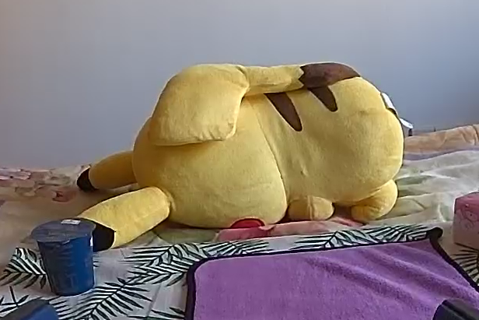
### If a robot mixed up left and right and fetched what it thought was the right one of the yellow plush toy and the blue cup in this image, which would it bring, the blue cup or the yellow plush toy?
the blue cup

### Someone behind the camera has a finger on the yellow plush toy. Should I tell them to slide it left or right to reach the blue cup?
left

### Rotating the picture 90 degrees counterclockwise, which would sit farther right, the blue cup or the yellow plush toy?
the blue cup

